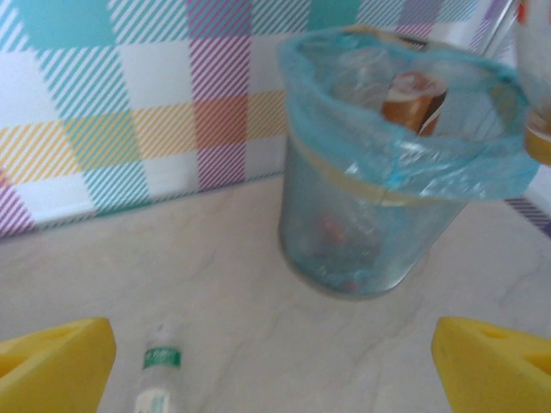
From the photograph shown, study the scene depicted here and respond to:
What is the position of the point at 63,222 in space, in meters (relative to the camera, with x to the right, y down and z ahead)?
(-0.333, 0.024, 0.538)

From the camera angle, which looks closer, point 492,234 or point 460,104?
point 460,104

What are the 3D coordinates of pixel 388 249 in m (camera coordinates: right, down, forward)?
(0.136, 0.049, 0.389)

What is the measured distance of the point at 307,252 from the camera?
17.89 inches

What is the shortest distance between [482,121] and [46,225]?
2.085 feet

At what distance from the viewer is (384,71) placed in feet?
1.42

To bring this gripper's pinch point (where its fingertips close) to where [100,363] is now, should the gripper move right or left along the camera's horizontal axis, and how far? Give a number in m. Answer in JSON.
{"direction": "left", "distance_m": 0.045}

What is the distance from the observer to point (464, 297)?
0.50m

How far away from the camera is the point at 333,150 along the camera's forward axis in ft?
0.99

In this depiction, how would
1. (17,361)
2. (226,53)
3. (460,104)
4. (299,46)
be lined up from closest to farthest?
1. (17,361)
2. (299,46)
3. (460,104)
4. (226,53)

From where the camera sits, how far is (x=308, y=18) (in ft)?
1.58

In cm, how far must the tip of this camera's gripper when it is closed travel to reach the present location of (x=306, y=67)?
29.7

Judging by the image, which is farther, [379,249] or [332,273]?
[332,273]

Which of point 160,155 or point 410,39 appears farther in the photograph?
point 160,155

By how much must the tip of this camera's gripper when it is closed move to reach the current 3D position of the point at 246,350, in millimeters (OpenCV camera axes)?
(-31, 142, 325)

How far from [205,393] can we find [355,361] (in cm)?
18.6

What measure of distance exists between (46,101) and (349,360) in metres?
0.49

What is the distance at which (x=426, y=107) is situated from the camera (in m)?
0.32

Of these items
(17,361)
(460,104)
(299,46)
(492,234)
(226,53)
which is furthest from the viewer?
(492,234)

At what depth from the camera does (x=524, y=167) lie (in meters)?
0.27

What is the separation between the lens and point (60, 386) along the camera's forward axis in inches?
2.80

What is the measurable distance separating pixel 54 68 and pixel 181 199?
0.877 feet

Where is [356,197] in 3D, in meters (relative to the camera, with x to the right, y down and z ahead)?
(0.083, -0.010, 0.324)

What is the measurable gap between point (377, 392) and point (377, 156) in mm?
292

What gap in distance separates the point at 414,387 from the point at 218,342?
0.25 meters

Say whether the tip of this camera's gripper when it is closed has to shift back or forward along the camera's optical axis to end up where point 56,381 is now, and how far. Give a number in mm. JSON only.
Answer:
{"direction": "back", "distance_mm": 23}

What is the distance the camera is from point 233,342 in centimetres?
42.2
